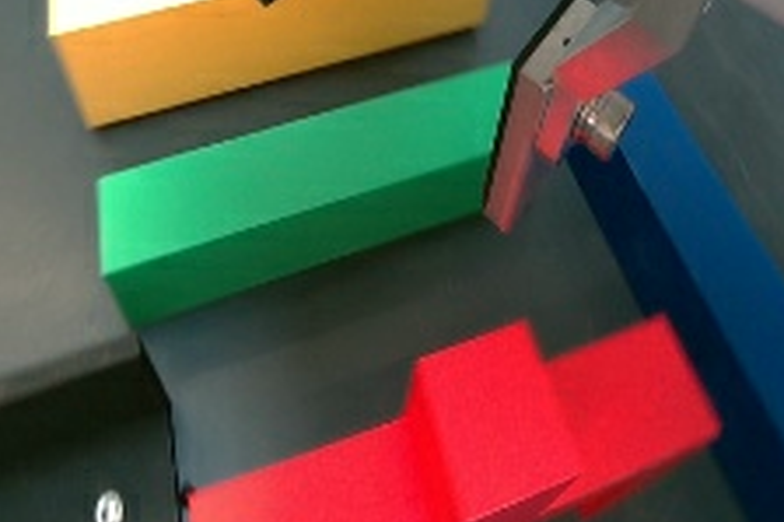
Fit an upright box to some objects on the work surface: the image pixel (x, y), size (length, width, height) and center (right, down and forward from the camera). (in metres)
1. green rectangular block: [204, 225], [0.188, 0.039, 0.037], [-0.031, -0.032, 0.251] m

